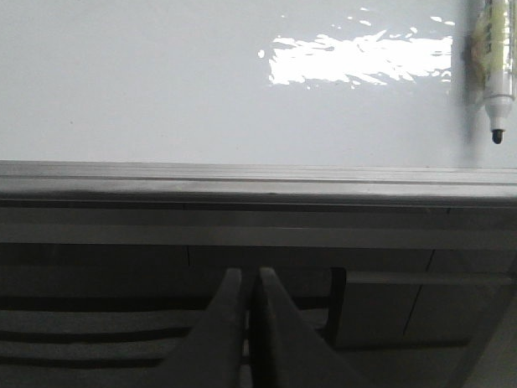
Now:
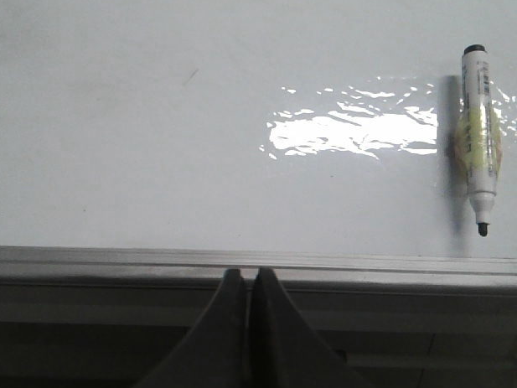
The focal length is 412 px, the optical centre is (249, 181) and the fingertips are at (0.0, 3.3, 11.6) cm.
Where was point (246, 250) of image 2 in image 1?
[245, 164]
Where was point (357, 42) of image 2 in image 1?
out of view
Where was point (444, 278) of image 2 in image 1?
[452, 189]
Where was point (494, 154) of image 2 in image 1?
[514, 55]
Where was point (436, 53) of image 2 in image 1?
out of view
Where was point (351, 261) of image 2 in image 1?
[355, 174]
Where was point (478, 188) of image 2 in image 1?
[495, 93]
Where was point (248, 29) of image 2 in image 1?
out of view
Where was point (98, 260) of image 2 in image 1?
[89, 174]
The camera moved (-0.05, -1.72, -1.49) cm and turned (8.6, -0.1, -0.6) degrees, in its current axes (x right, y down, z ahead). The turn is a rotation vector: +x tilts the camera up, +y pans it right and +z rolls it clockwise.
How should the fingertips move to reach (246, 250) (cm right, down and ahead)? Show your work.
Same point in image 1: (245, 164)
Lens distortion: small
Corrected for the turn = (245, 164) rotated by (-8.6, 0.1, 0.6) degrees = (246, 226)
Shift in y = 226 - 250 = -24 px
Pixels from centre = 226 - 181 = 45 px
Depth = (focal length · move down - pixels from centre · move ahead) / shift = (412 · (-1.72) - 45 · (-1.49)) / (-24) = (-708.64 - (-67.05)) / (-24) = -641.59 / (-24) = 26.7 cm
Right of the camera = (x - centre x) · depth / focal length = (246 - 249) · 26.7 / 412 = -0.2 cm
Down from the camera = (y - centre y) · depth / focal length = (250 - 181) · 26.7 / 412 = 4.5 cm
Offset = (right, down, depth) - fingertips = (-0.2, 4.5, 26.7) - (0.0, 3.3, 11.6) = (-0.2, 1.2, 15.1) cm
Is that point where the fingertips would close? no
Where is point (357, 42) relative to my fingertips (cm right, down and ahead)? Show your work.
Same point in image 1: out of view, so can't triangulate
Depth by eye ≈ 30.6 cm
Right of the camera = (x - centre x) · depth / focal length = (357 - 249) · 30.6 / 412 = 8.0 cm
Down from the camera = (y - centre y) · depth / focal length = (42 - 181) · 30.6 / 412 = -10.3 cm
Offset = (right, down, depth) - fingertips = (8.0, -10.3, 30.6) - (0.0, 3.3, 11.6) = (8.0, -13.6, 19.0) cm
Is that point where the fingertips would close? no
